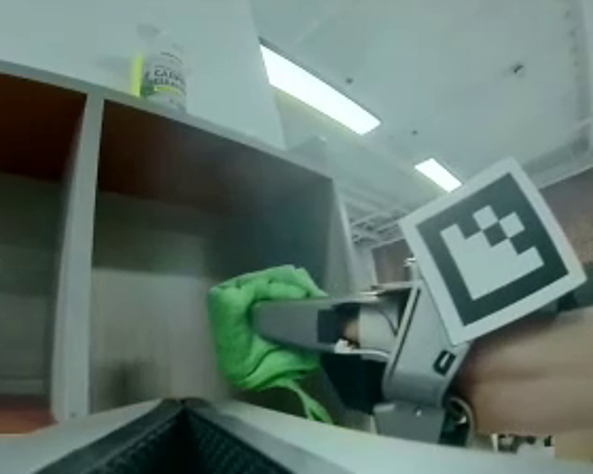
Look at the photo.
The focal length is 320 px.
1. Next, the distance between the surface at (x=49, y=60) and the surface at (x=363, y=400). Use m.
About 0.460 metres
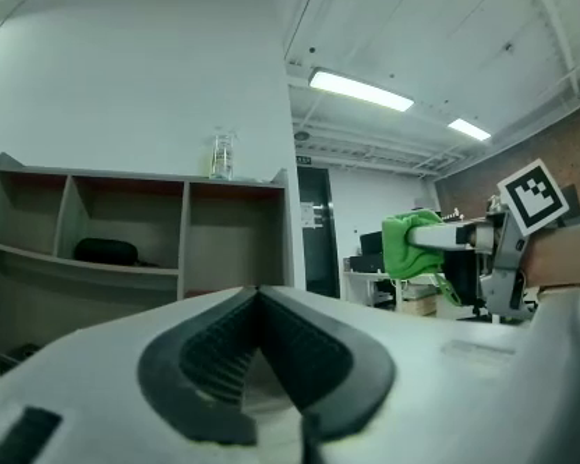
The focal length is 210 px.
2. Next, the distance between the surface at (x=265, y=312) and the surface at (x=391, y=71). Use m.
About 2.752 metres
